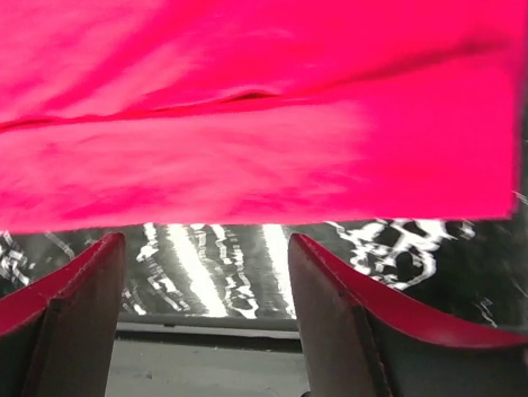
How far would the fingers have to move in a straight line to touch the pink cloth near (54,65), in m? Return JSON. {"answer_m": 0.161}
